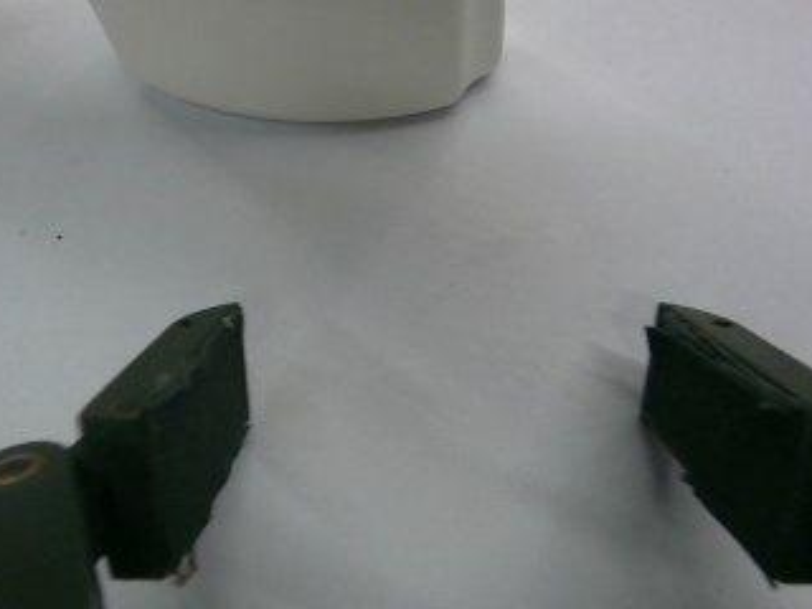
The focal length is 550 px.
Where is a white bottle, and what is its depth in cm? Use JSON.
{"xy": [288, 59], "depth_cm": 12.1}
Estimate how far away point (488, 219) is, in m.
0.125
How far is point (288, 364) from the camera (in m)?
0.111
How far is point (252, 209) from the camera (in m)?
0.128
